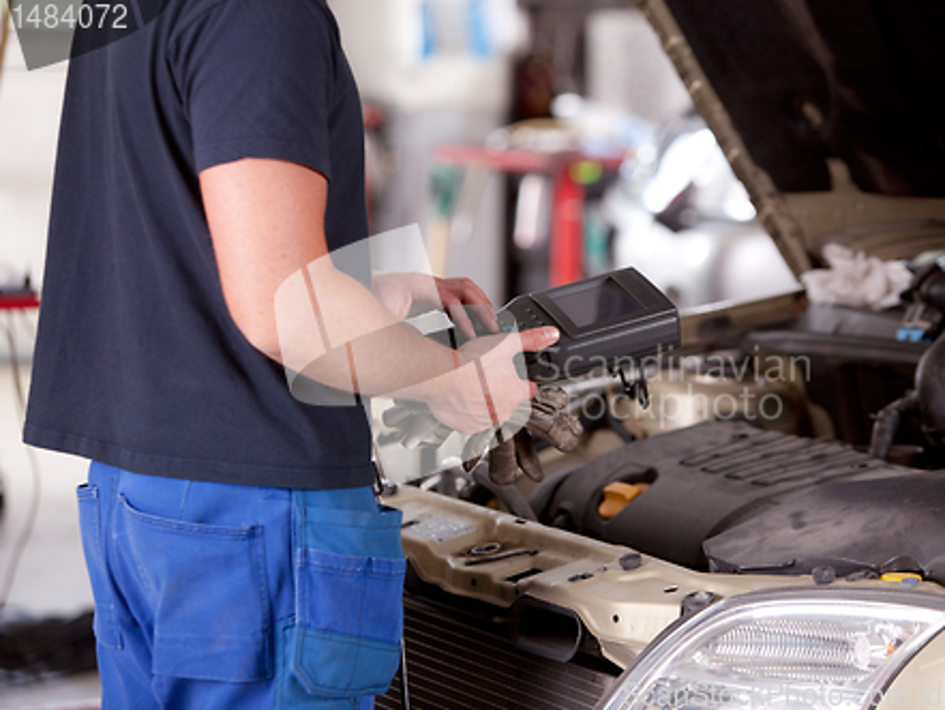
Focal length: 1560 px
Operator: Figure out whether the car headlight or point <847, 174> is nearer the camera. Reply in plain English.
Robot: The car headlight is closer to the camera.
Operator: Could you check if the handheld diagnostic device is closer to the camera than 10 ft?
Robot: Yep
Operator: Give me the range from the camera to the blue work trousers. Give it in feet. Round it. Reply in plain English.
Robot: About 6 ft from the camera.
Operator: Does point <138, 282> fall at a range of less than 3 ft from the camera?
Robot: Nope
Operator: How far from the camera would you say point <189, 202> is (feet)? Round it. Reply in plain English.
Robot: Close to 5 ft.
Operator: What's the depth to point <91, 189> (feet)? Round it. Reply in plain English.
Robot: Maybe 6 ft.
